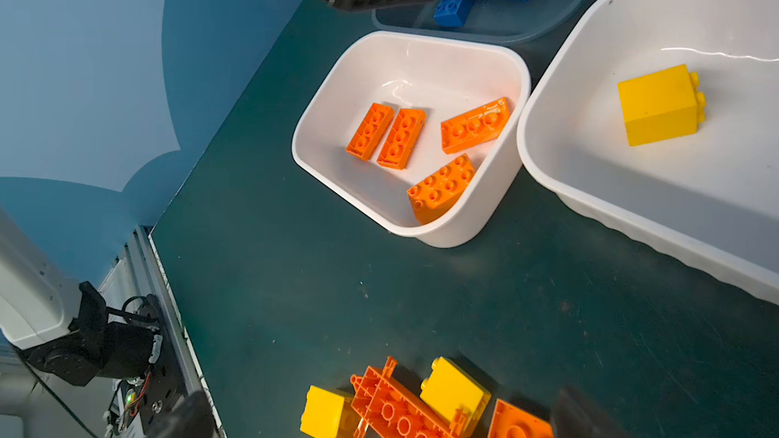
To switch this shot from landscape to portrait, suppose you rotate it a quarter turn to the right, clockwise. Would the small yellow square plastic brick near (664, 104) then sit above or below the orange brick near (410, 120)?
below
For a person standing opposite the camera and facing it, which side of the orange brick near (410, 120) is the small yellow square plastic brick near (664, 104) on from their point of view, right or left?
left
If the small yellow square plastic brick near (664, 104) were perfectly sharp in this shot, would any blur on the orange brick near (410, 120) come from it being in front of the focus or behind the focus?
behind the focus
